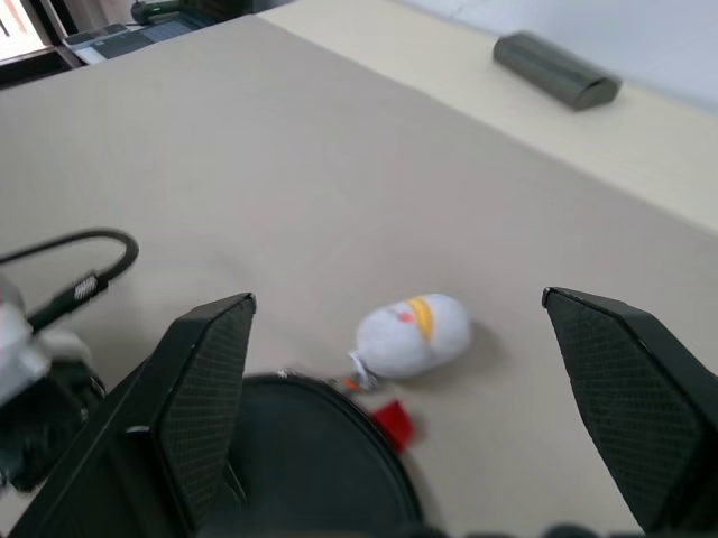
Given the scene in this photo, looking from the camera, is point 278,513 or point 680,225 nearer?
point 278,513

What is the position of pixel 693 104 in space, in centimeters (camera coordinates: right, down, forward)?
(37.9, -18.3, 49.0)

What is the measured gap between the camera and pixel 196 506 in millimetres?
68

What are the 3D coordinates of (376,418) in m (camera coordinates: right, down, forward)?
(0.013, 0.086, 0.254)

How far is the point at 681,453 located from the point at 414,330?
0.634 ft

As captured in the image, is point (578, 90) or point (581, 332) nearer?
point (581, 332)

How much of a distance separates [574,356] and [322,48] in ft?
2.064

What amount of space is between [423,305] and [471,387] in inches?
2.26

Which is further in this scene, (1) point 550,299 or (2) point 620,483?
(1) point 550,299

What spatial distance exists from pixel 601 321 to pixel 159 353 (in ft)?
0.255

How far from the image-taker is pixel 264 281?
0.324m

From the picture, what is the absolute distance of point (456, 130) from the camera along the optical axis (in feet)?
1.529

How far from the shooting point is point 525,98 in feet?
1.653

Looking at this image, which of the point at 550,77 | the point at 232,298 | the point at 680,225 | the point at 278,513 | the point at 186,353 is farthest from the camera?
the point at 550,77

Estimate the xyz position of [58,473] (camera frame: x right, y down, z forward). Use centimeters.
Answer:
(-3.7, 2.6, 5.5)

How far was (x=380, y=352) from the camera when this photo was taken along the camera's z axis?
0.260 m

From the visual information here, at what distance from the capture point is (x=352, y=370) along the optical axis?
10.89 inches

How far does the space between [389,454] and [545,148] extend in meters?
0.348

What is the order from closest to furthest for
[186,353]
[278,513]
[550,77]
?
[186,353], [278,513], [550,77]

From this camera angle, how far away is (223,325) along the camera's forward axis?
0.083 metres

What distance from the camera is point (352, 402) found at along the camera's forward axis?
255mm

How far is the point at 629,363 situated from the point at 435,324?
18.7 centimetres

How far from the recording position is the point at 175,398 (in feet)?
0.207
